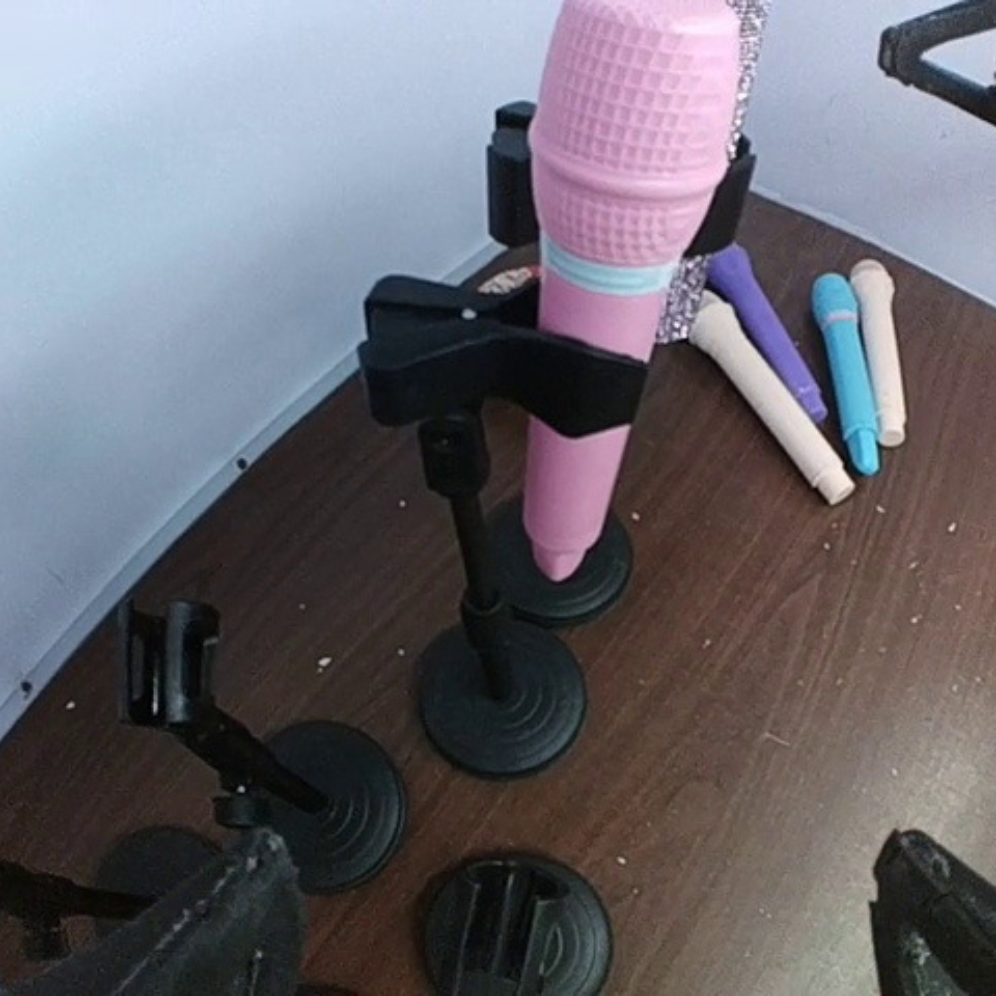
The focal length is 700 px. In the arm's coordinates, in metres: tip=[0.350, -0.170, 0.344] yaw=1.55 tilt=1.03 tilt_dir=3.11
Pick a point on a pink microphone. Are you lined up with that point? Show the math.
Pink microphone: pixel (638, 94)
Where the gripper would land if lowered vertically: (576, 926)
Error right in the image ≈ 0.008 m
Error up in the image ≈ 0.125 m
Image right, in the arm's axes = (cos(yaw), sin(yaw)) = (cos(1.55), sin(1.55)) = (0.021, 1.000)
Image up, in the arm's axes = (-sin(yaw), cos(yaw)) = (-1.000, 0.021)
Move = error right · image right + error up · image up = 0.008 · (0.021, 1.000) + 0.125 · (-1.000, 0.021) = (-0.125, 0.011) m
New position = tip + move = (0.350, -0.170) + (-0.125, 0.011) = (0.225, -0.159) m
Distance to move = √((-0.125)² + 0.011²) = 0.125 m
Lined up (within 0.02 m)? 0.125 ≥ 0.02, so no
